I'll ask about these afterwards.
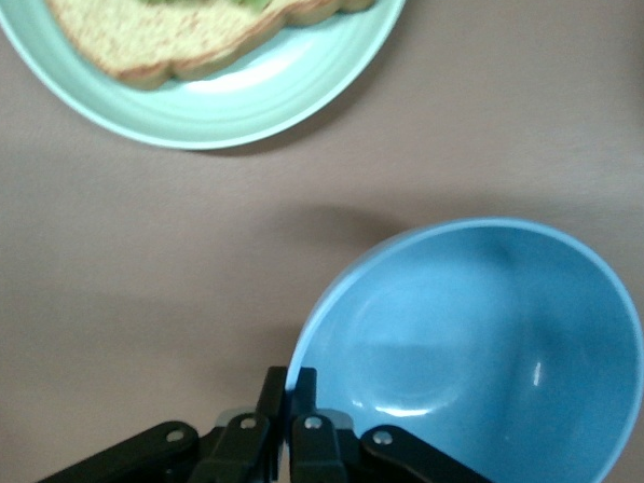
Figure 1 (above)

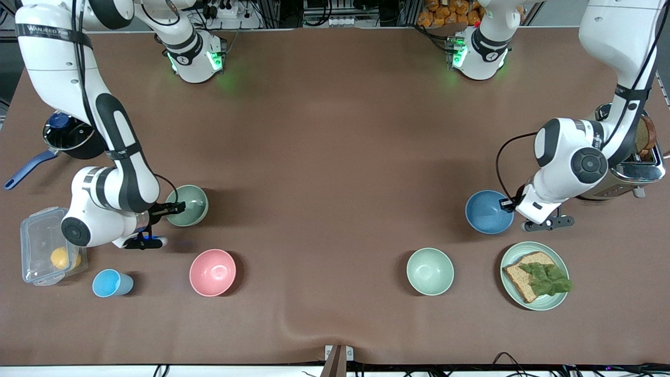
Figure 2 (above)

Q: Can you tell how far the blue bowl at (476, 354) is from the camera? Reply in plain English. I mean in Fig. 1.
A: Measured from the camera, the blue bowl at (476, 354) is 19.0 centimeters away.
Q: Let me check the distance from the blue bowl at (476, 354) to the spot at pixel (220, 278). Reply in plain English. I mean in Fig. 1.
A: The Euclidean distance from the blue bowl at (476, 354) to the spot at pixel (220, 278) measures 13.8 centimeters.
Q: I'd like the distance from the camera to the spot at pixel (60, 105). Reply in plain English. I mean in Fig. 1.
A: The spot at pixel (60, 105) appears at a camera distance of 22.3 centimeters.
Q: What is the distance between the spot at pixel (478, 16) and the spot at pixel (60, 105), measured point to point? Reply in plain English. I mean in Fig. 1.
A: The estimated distance from the spot at pixel (60, 105) to the spot at pixel (478, 16) is 22.2 centimeters.
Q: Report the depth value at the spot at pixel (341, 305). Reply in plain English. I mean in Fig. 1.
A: The z-distance from the camera to the spot at pixel (341, 305) is 17.5 centimeters.
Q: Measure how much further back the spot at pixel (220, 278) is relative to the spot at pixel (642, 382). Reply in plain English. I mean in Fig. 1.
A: Depth-wise, the spot at pixel (220, 278) exceeds the spot at pixel (642, 382) by 8.8 centimeters.
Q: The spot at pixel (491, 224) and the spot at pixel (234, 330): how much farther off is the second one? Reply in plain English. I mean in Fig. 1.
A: With the spot at pixel (491, 224) set to zero depth, the spot at pixel (234, 330) sits at 10.1 centimeters.
